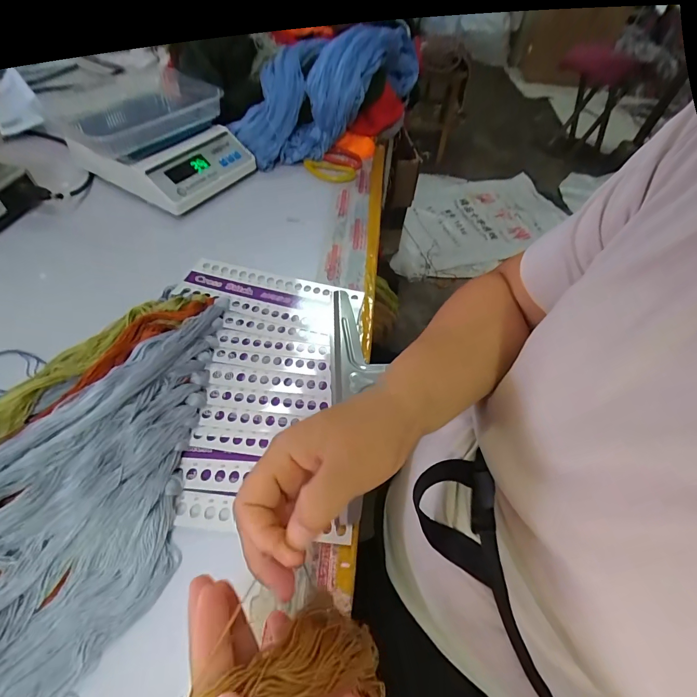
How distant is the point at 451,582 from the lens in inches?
11.44

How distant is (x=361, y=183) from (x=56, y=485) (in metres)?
0.624

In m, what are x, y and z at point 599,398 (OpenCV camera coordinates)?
(0.136, 0.027, 0.201)

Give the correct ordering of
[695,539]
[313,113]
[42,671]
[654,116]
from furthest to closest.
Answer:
[654,116]
[313,113]
[42,671]
[695,539]

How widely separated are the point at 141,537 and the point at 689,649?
0.352 m

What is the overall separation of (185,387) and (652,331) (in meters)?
0.385

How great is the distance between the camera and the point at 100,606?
0.290 meters

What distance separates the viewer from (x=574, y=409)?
0.711ft

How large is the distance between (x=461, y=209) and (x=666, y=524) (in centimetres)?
170.1

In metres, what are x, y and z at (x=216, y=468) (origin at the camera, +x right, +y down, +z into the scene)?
(-0.130, 0.118, 0.365)

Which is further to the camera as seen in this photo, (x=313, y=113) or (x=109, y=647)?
(x=313, y=113)

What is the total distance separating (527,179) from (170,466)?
2016mm

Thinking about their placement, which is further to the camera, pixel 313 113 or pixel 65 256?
pixel 313 113

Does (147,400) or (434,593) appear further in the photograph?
(147,400)

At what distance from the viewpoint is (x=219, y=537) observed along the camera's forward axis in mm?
327

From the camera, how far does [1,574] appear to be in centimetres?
28.5

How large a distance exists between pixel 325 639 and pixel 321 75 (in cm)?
78.8

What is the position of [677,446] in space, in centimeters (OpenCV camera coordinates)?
(14.3, 4.3, 16.2)

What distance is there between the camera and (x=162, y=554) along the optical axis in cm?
31.3

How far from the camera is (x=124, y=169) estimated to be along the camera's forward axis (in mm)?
566

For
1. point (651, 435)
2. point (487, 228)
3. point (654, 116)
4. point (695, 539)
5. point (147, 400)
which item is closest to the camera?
point (695, 539)

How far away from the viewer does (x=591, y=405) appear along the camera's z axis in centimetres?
20.5

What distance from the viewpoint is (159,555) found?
312 mm
